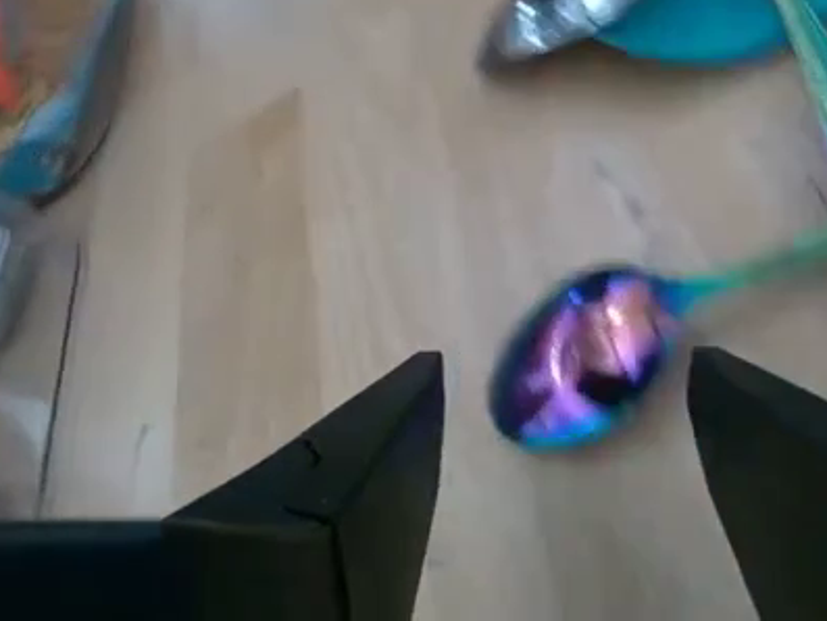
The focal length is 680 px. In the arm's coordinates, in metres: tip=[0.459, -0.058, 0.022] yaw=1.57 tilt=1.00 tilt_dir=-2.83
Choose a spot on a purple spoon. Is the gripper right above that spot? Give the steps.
Purple spoon: at (582, 353)
Spot straight below the gripper: (598, 406)
Offset right in the image ~ -0.001 m
Offset up in the image ~ 0.010 m
Image right, in the arm's axes = (cos(yaw), sin(yaw)) = (cos(1.57), sin(1.57)) = (0.001, 1.000)
Image up, in the arm's axes = (-sin(yaw), cos(yaw)) = (-1.000, 0.001)
Move = offset right * image right + offset up * image up = -0.001 * (0.001, 1.000) + 0.010 * (-1.000, 0.001) = (-0.010, -0.001) m
New position = tip + move = (0.459, -0.058) + (-0.010, -0.001) = (0.449, -0.059) m
Distance to move = sqrt((-0.010)**2 + (-0.001)**2) = 0.010 m
Lined up (within 0.02 m)? 0.010 < 0.02, so yes
